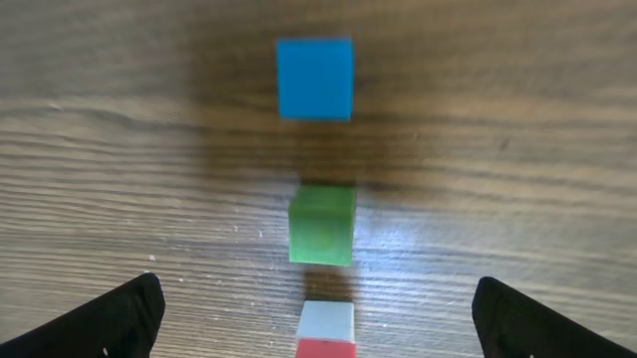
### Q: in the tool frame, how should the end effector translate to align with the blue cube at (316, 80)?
1 millimeter to the left / 52 millimeters up

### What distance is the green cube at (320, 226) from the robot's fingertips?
about 32 millimeters

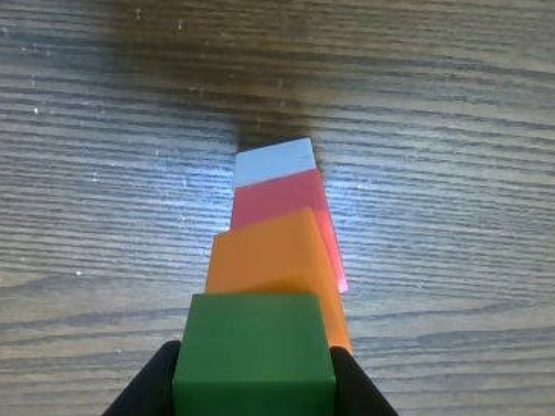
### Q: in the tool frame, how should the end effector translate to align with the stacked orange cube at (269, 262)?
2 millimeters to the right / 11 millimeters up

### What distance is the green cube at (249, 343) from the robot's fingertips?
about 15 millimeters

